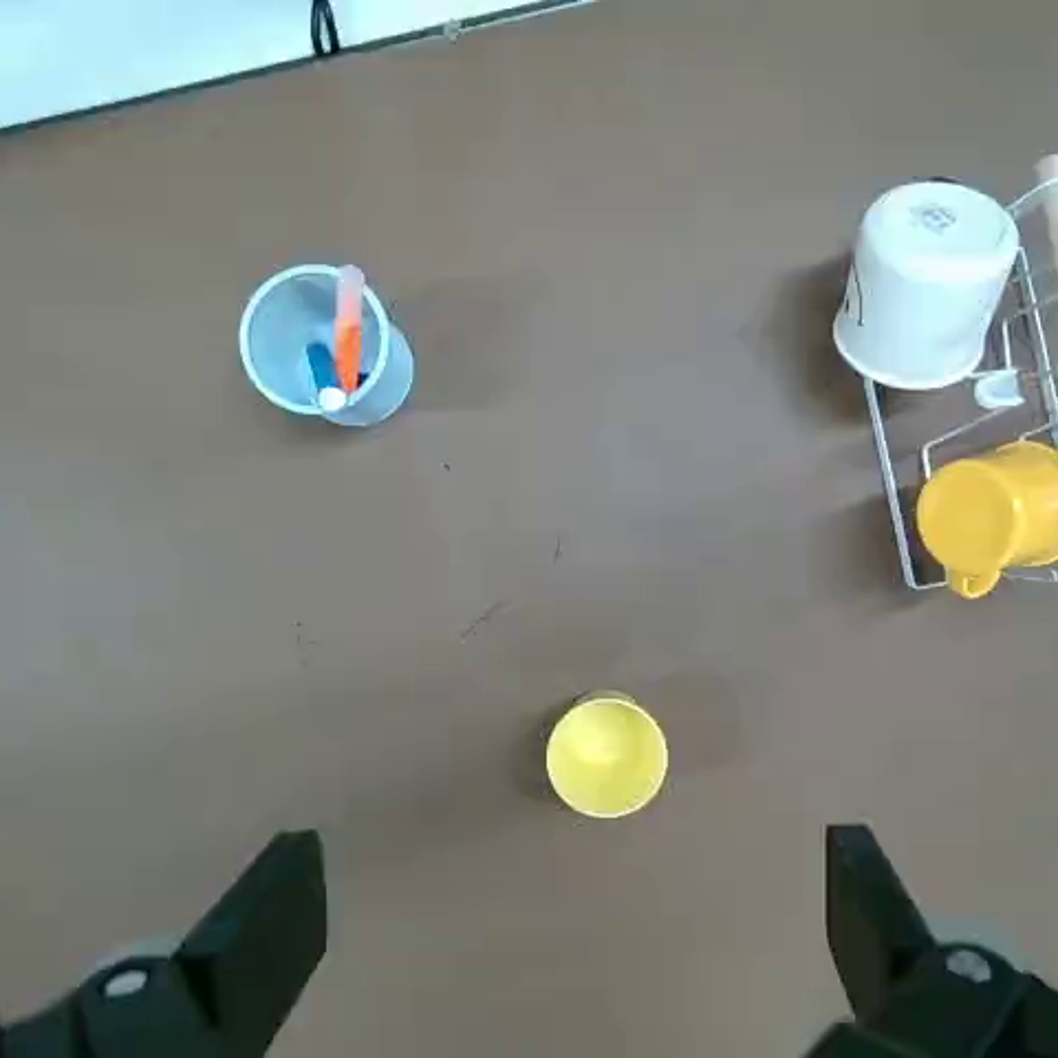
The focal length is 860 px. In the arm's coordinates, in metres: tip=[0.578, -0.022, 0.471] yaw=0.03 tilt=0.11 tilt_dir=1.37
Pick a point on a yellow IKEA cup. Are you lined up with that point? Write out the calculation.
Yellow IKEA cup: pixel (1006, 508)
Going straight down, the gripper lands at: (603, 604)
Gap right in the picture ≈ 0.218 m
Gap up in the picture ≈ 0.064 m
Picture right, in the arm's axes = (cos(yaw), sin(yaw)) = (cos(0.03), sin(0.03)) = (1.000, 0.030)
Picture up, in the arm's axes = (-sin(yaw), cos(yaw)) = (-0.030, 1.000)
Move = gap right × picture right + gap up × picture up = 0.218 × (1.000, 0.030) + 0.064 × (-0.030, 1.000) = (0.216, 0.071) m
Target = tip + move = (0.578, -0.022) + (0.216, 0.071) = (0.794, 0.049) m
Distance to move = √(0.216² + 0.071²) = 0.227 m
Lined up (within 0.02 m)? 0.227 ≥ 0.02, so no
